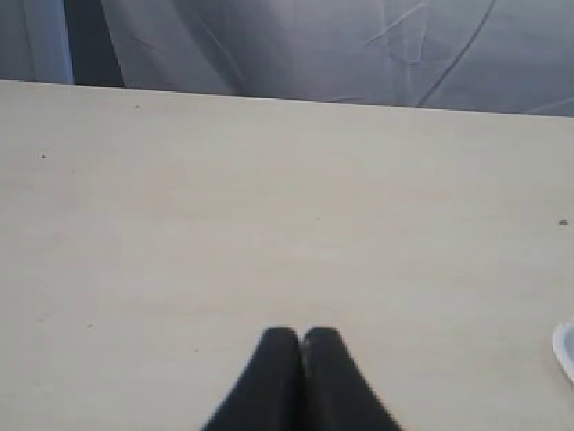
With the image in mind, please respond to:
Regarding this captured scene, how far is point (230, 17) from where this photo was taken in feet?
2.46

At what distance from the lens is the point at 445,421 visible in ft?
1.06

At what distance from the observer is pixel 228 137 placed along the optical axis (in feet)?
1.86

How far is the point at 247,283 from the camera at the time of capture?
15.95 inches

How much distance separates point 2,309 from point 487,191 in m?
0.34

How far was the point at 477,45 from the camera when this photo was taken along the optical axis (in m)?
0.71

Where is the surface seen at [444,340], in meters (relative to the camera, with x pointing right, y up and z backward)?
(0.085, -0.067, -0.371)

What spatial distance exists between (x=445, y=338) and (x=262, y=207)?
0.17 m

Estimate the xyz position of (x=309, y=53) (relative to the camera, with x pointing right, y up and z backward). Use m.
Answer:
(0.025, 0.177, -0.739)

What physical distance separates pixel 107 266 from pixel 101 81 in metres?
0.47

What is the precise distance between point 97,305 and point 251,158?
0.20m

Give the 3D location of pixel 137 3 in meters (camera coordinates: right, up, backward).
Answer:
(-0.169, 0.241, -0.774)

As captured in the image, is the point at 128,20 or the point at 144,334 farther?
the point at 128,20

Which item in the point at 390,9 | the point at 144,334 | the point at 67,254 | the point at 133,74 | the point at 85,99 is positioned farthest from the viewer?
the point at 133,74

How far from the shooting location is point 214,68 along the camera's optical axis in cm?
79.9

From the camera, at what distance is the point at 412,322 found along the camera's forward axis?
0.38 meters

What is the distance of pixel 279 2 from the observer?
0.72 metres

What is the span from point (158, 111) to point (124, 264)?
226 millimetres

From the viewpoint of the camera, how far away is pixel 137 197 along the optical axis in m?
0.48

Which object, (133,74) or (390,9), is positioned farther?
(133,74)

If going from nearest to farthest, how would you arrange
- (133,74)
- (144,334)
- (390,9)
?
1. (144,334)
2. (390,9)
3. (133,74)

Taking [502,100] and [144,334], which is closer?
[144,334]

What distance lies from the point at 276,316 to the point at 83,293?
0.11 meters
